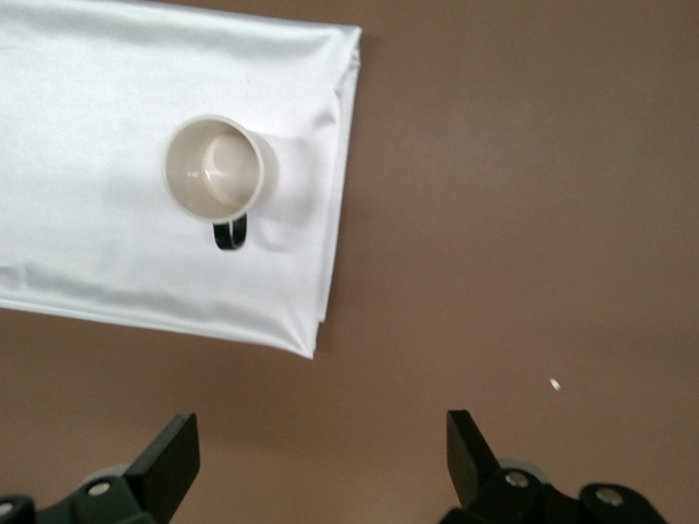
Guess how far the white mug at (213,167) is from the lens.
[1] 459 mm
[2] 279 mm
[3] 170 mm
[1]
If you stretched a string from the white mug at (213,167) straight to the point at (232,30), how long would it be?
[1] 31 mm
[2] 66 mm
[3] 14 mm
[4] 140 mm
[4]
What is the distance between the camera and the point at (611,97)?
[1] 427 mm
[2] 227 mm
[1]
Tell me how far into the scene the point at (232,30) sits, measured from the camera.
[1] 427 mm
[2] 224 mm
[1]
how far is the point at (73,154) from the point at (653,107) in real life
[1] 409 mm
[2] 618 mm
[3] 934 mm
[2]
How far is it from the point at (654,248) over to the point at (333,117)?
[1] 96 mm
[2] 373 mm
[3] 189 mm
[2]
